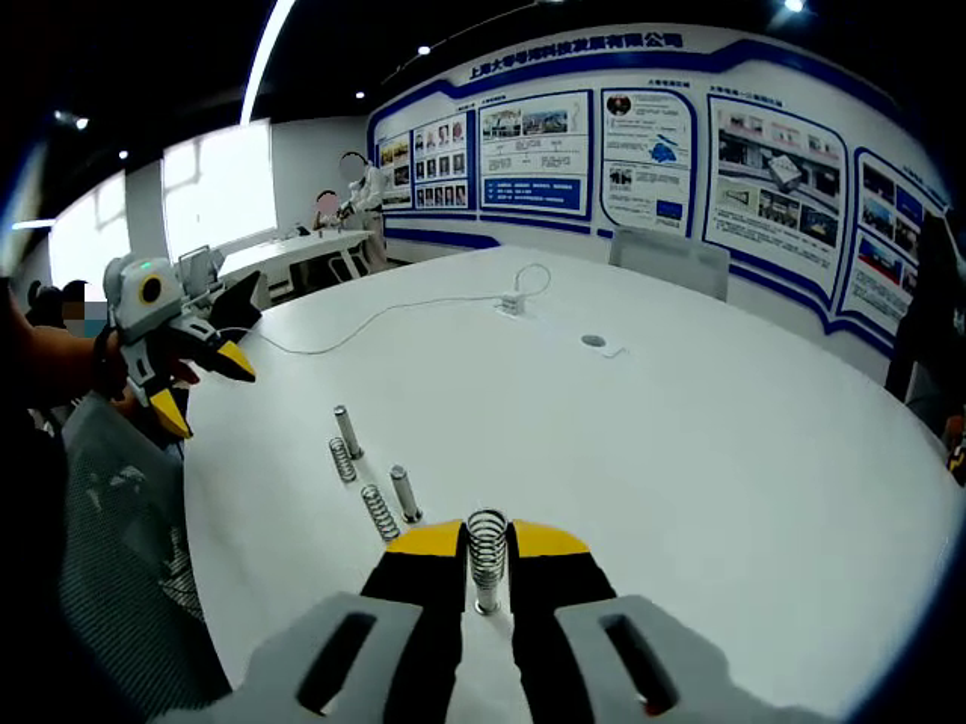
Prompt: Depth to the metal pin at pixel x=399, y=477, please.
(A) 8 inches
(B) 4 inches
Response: (A) 8 inches

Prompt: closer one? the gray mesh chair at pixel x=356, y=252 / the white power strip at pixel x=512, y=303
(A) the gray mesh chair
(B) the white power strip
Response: (B) the white power strip

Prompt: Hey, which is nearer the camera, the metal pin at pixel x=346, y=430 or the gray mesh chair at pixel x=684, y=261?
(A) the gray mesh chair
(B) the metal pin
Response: (B) the metal pin

